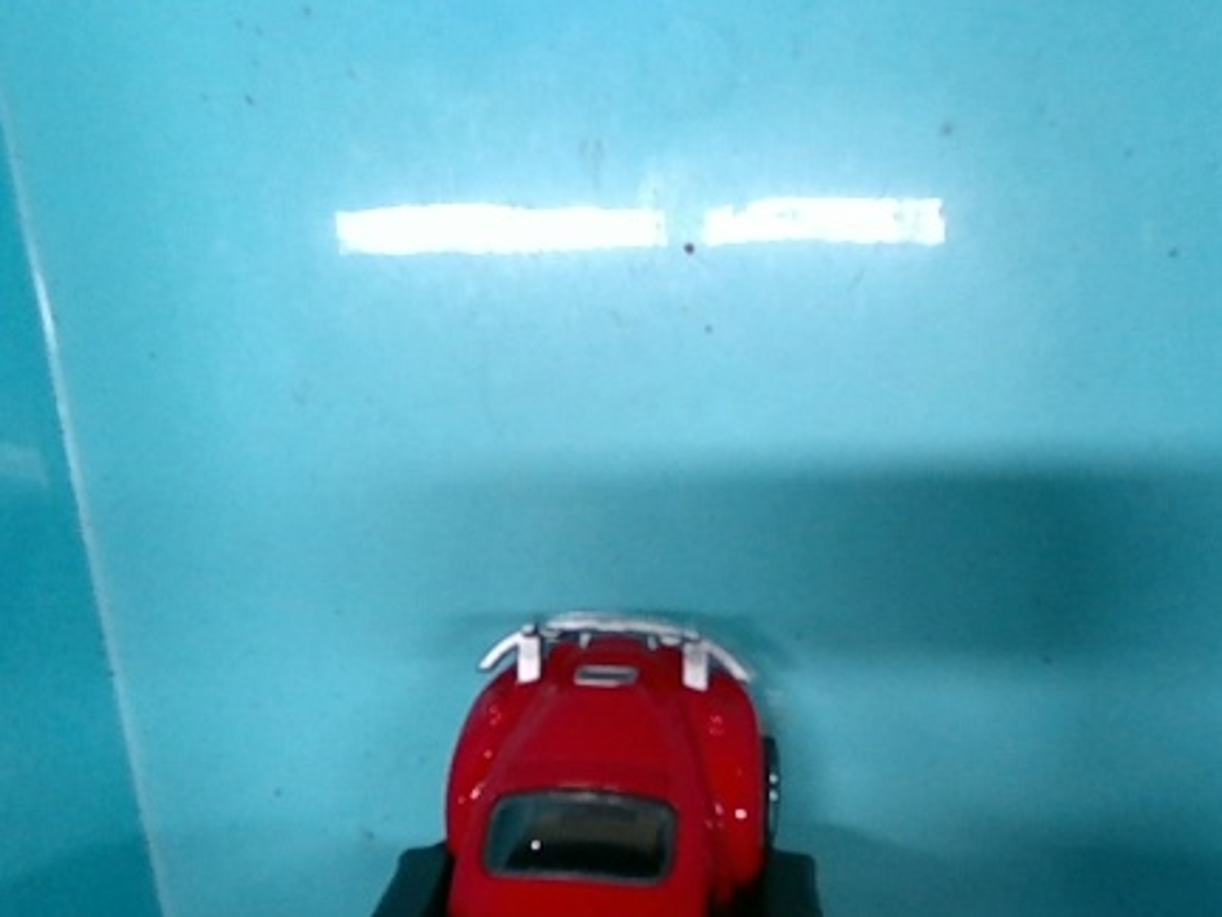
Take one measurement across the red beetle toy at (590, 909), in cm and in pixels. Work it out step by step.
Real span ≈ 4.0 cm
Edge pixels: (445, 905), (751, 914)
Apparent span = √((751 − 445)² + (914 − 905)²) = 306 px
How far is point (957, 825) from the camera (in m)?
0.170
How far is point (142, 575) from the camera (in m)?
0.181
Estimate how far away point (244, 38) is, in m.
0.168
